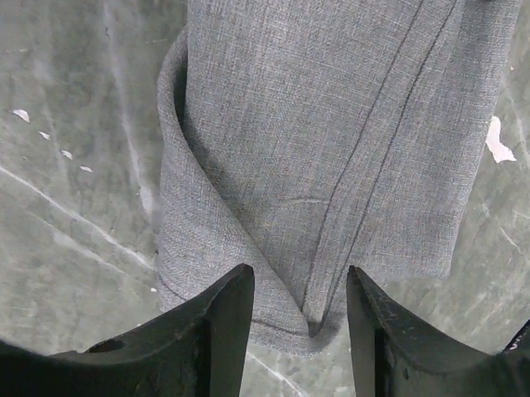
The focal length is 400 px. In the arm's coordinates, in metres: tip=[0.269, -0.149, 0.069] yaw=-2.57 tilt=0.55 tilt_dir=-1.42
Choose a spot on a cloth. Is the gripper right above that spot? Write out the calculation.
Cloth: at (328, 95)
Spot straight below the gripper: (278, 224)
Offset right in the image ≈ 0.023 m
Offset up in the image ≈ 0.059 m
Image right, in the arm's axes = (cos(yaw), sin(yaw)) = (cos(-2.57), sin(-2.57)) = (-0.841, -0.541)
Image up, in the arm's axes = (-sin(yaw), cos(yaw)) = (0.541, -0.841)
Move = offset right × image right + offset up × image up = 0.023 × (-0.841, -0.541) + 0.059 × (0.541, -0.841) = (0.013, -0.062) m
New position = tip + move = (0.269, -0.149) + (0.013, -0.062) = (0.282, -0.211) m
Length of the move = √(0.013² + (-0.062)²) = 0.063 m
Lined up (within 0.02 m)? 0.063 ≥ 0.02, so no
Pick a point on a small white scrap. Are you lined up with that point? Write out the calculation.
Small white scrap: at (500, 151)
Spot straight below the gripper: (278, 224)
Offset right in the image ≈ 0.129 m
Offset up in the image ≈ 0.028 m
Image right, in the arm's axes = (cos(yaw), sin(yaw)) = (cos(-2.57), sin(-2.57)) = (-0.841, -0.541)
Image up, in the arm's axes = (-sin(yaw), cos(yaw)) = (0.541, -0.841)
Move = offset right × image right + offset up × image up = 0.129 × (-0.841, -0.541) + 0.028 × (0.541, -0.841) = (-0.093, -0.093) m
New position = tip + move = (0.269, -0.149) + (-0.093, -0.093) = (0.176, -0.242) m
Length of the move = √((-0.093)² + (-0.093)²) = 0.132 m
Lined up (within 0.02 m)? 0.132 ≥ 0.02, so no
